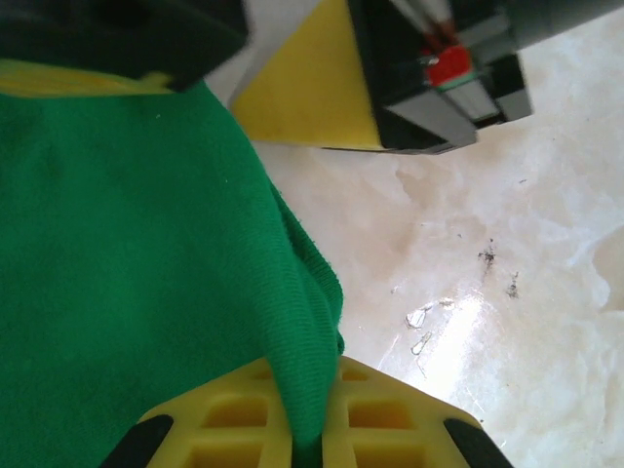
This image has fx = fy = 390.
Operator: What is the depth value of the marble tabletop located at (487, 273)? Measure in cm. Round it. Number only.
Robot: 16
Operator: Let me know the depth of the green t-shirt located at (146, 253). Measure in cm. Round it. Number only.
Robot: 14
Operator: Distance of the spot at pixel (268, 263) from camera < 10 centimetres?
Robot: yes
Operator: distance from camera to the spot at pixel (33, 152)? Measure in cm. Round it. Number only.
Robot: 13
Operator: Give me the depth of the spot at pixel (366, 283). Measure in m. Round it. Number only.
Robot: 0.15
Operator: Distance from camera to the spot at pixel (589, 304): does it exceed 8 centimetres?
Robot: yes
